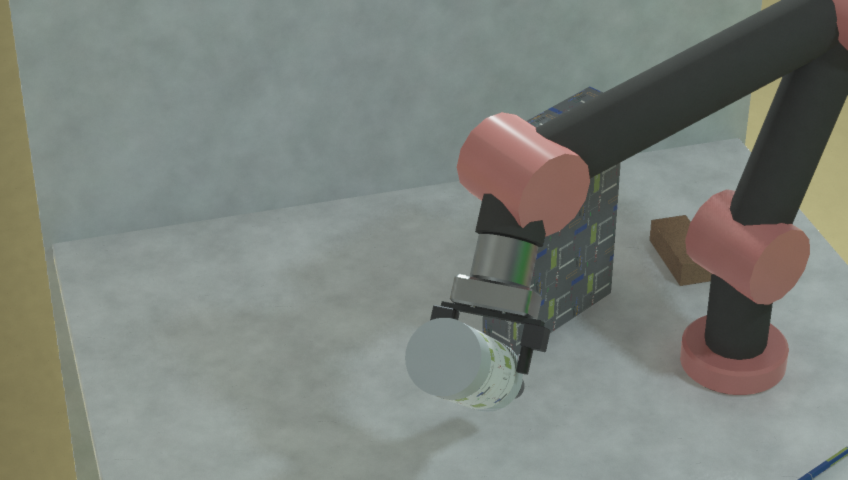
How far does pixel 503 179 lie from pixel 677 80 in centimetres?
21.9

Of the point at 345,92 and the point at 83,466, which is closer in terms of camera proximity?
the point at 345,92

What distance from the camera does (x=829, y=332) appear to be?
2.20m

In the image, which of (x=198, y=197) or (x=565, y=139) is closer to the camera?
(x=565, y=139)

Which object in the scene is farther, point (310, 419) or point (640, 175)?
point (640, 175)

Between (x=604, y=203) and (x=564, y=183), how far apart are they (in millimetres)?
330

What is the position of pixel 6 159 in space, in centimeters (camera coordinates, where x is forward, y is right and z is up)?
(391.3, -91.8, 17.7)

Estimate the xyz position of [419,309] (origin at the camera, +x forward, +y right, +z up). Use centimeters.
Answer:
(223.7, -0.6, -8.7)

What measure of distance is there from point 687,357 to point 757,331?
0.09m

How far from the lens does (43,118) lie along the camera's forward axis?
2.25 metres

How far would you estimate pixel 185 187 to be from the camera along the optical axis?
2.37 metres

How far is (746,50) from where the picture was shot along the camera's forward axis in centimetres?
189.1

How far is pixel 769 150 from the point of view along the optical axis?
1.99 meters

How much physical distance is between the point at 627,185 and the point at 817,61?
0.57 metres

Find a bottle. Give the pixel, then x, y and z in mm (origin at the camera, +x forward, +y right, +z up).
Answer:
[463,365], at (1706, 38, -120)

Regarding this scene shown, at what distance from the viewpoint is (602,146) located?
1860 millimetres

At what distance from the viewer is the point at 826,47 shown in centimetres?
192.4

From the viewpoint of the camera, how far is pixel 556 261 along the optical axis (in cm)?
213.8
